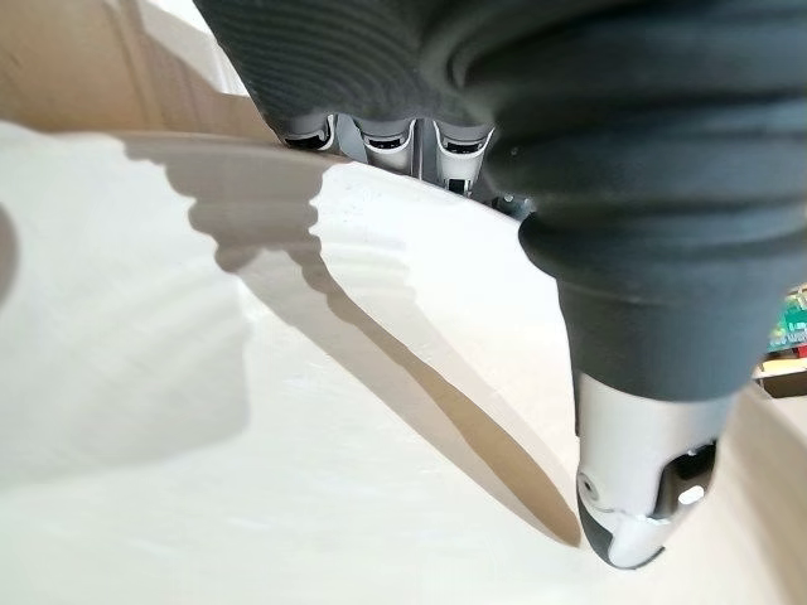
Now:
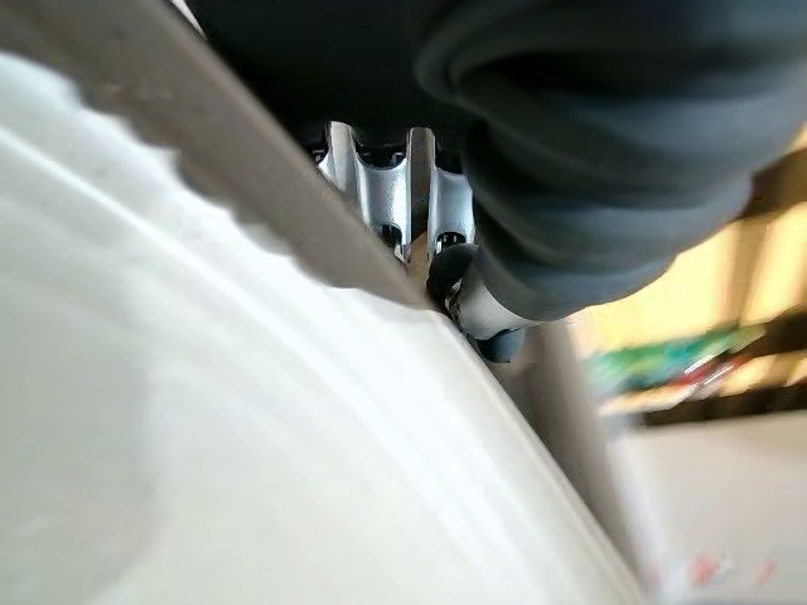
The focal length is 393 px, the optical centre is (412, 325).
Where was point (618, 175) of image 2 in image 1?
on the gripper
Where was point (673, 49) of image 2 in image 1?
on the gripper
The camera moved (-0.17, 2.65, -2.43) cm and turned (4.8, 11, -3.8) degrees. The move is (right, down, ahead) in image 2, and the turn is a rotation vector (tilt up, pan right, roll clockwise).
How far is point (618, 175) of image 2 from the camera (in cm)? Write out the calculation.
Same point in image 1: it moves with the camera, so can't triangulate
Depth ≈ 5.5 cm
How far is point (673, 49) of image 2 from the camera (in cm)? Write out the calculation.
Same point in image 1: it moves with the camera, so can't triangulate
Depth ≈ 4.3 cm
